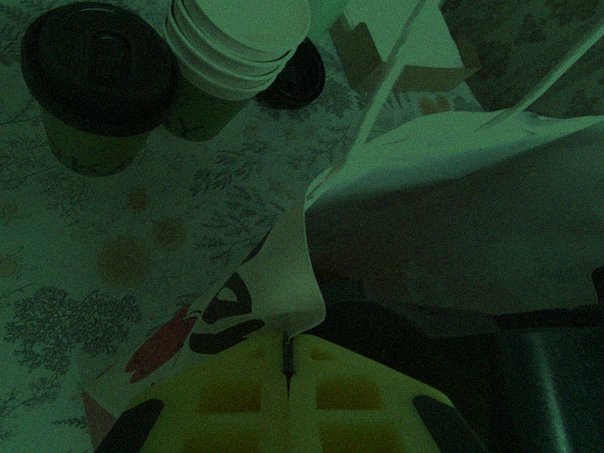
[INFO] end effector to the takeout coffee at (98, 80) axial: 16 cm
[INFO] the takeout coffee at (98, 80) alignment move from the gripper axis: Left 11 cm / up 4 cm
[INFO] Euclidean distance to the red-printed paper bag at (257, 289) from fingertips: 2 cm
